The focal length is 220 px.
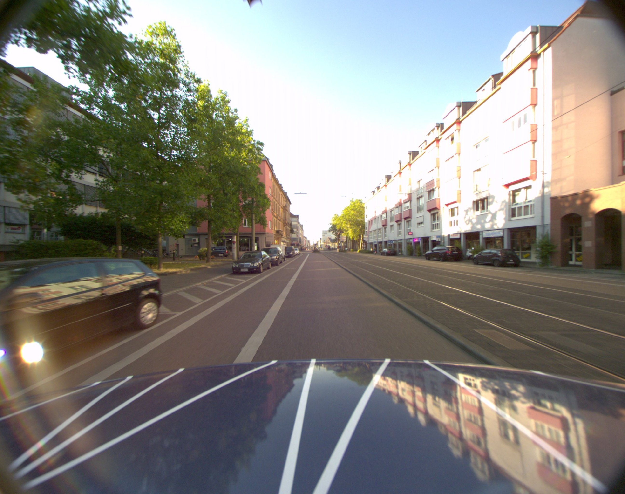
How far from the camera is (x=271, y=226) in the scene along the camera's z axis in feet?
132

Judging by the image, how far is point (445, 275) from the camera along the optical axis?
10.4 m

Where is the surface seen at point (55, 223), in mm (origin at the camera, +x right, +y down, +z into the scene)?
(-15977, -1618, 13596)

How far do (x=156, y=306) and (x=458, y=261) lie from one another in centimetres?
2328

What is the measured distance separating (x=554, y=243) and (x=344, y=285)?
17241mm

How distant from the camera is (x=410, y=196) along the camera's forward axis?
37.4 m

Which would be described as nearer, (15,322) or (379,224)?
(15,322)

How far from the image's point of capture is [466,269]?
1375 cm

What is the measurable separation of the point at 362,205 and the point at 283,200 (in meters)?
30.9

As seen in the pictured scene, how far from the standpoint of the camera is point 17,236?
679 inches

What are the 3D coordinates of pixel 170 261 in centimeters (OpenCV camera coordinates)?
(-1573, 129, 2405)

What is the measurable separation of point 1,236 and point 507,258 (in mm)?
38197

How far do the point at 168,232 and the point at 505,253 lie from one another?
24.2m

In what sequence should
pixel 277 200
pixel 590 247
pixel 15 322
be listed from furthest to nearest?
1. pixel 277 200
2. pixel 590 247
3. pixel 15 322

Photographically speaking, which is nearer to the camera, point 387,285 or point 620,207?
point 387,285

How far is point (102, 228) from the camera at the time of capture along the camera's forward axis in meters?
17.9

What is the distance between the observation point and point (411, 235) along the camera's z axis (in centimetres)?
3805

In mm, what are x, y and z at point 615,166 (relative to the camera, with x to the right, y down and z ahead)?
(21132, -5792, 15373)

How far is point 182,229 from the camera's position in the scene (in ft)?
48.4

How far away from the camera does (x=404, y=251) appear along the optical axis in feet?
135

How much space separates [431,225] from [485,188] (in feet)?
33.9

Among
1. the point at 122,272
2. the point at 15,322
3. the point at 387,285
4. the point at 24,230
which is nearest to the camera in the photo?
the point at 15,322

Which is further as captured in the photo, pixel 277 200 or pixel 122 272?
pixel 277 200
